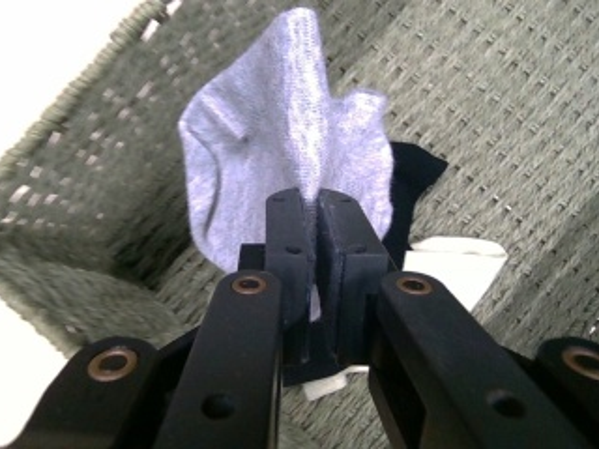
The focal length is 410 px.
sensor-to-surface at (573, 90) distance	26.2 centimetres
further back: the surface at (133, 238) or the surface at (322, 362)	the surface at (133, 238)
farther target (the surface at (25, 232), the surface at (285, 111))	the surface at (25, 232)
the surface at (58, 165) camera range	15.9 centimetres
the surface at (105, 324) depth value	15.9 centimetres
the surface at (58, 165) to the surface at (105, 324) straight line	6.7 centimetres
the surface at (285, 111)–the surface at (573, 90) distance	23.5 centimetres
